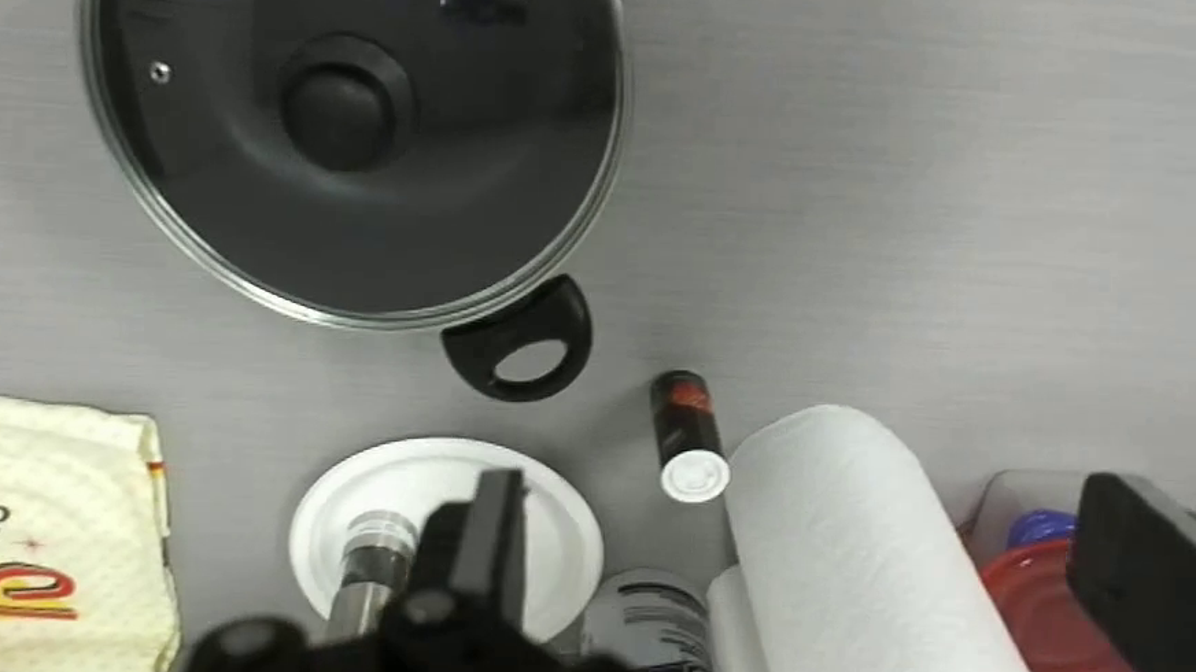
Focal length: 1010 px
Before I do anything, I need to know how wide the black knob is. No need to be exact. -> 5 centimetres
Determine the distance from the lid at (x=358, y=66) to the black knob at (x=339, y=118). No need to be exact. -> 2 centimetres
